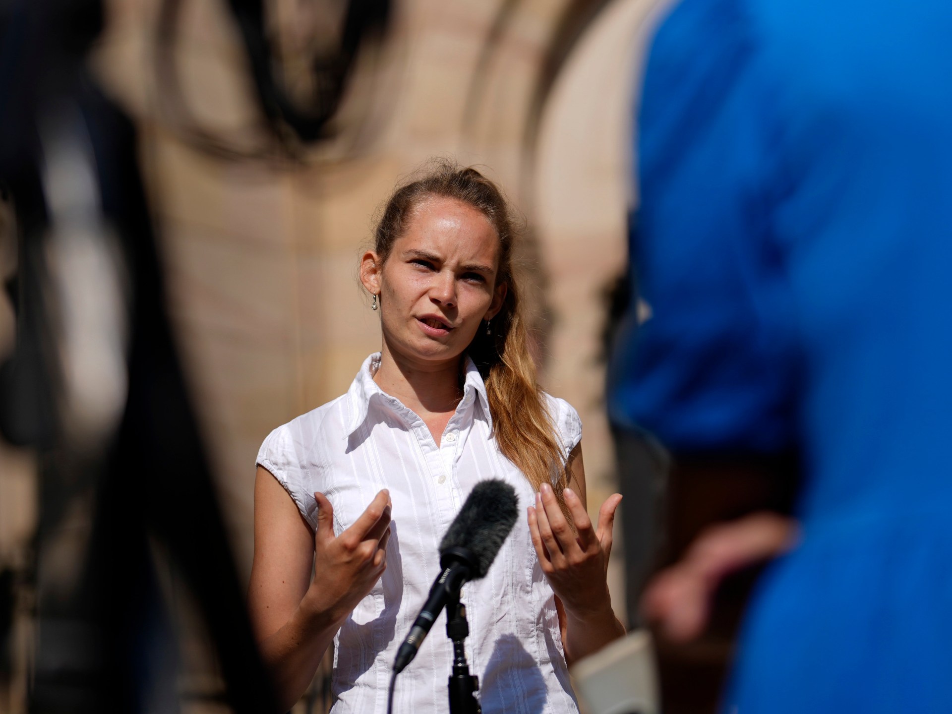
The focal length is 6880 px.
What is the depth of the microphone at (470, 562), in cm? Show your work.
Edges: (505, 482), (394, 674)
True span parallel to the image plane ≈ 24.4 cm
Span in the image = √((505 − 394)² + (674 − 482)²) = 222 px
Distance = focal length × true span / span in the image = 6880 × 24.4 / 222 = 756.2 cm
